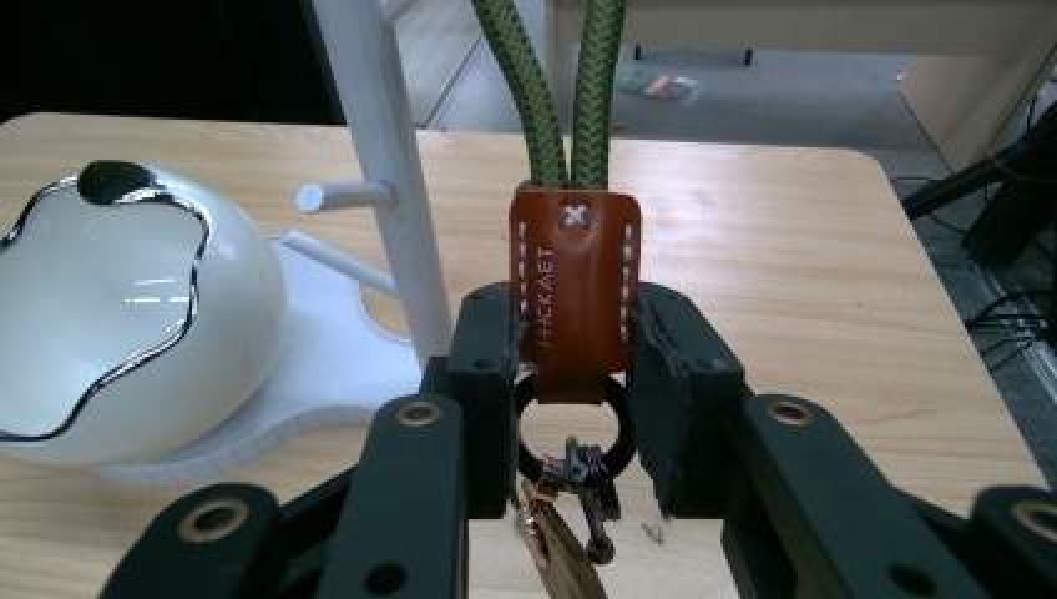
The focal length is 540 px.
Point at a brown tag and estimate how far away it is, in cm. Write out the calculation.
Pixel: (574, 228)
Edge pixels: (574, 190), (574, 403)
Apparent size = 403 - 190 = 213 px
Real size ≈ 3.7 cm
Depth = focal length · real size / apparent size = 540 · 3.7 / 213 = 9.4 cm
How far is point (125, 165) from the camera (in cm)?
22.8
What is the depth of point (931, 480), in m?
0.24
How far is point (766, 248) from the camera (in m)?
0.35
